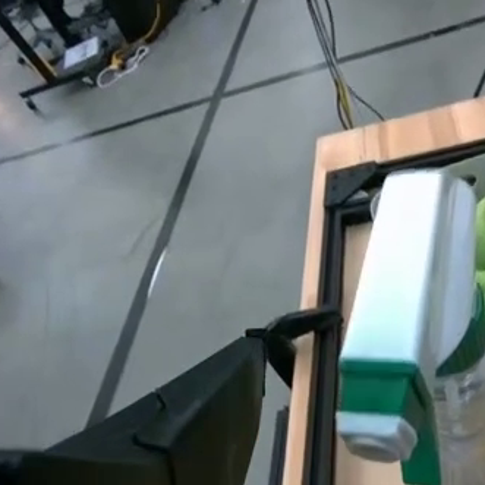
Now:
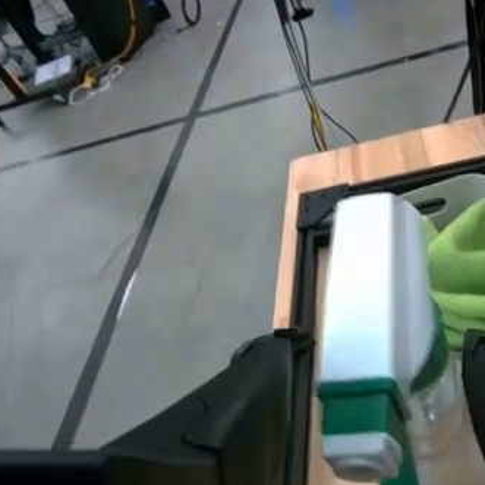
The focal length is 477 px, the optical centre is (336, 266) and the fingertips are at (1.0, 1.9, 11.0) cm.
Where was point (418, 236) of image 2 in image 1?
[468, 212]
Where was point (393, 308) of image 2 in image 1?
[428, 288]
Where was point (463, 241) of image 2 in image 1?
out of view
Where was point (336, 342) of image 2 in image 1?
[363, 321]
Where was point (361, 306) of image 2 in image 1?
[394, 286]
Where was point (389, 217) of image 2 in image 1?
[436, 193]
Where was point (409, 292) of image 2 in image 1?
[449, 271]
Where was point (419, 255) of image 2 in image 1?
[467, 232]
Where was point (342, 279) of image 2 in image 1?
[378, 257]
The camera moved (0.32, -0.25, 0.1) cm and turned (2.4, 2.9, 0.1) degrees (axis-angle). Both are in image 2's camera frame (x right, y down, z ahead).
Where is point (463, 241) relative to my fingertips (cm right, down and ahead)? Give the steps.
In image 1: out of view, so can't triangulate
Depth ~ 30.7 cm
Right of the camera = (x - centre x) * depth / focal length = (463 - 336) * 30.7 / 477 = 8.2 cm
Down from the camera = (y - centre y) * depth / focal length = (241 - 266) * 30.7 / 477 = -1.6 cm
Offset = (right, down, depth) - fingertips = (8.2, -1.6, 30.7) - (1.0, 1.9, 11.0) = (7.2, -3.5, 19.7) cm
Is that point where the fingertips would close? no
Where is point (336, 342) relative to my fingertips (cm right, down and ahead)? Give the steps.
In image 1: (363, 321)
Lens distortion: small
Without the rotation = (363, 321) rotated by (-2.4, -2.9, -0.1) degrees = (339, 341)
Parallax in x = 339 - 336 = 3 px, too small to triangulate
Depth ~ 9.9 cm
Right of the camera = (x - centre x) * depth / focal length = (336 - 336) * 9.9 / 477 = 0.0 cm
Down from the camera = (y - centre y) * depth / focal length = (342 - 266) * 9.9 / 477 = 1.6 cm
Offset = (right, down, depth) - fingertips = (0.0, 1.6, 9.9) - (1.0, 1.9, 11.0) = (-1.0, -0.3, -1.1) cm
Is that point where the fingertips would close? yes
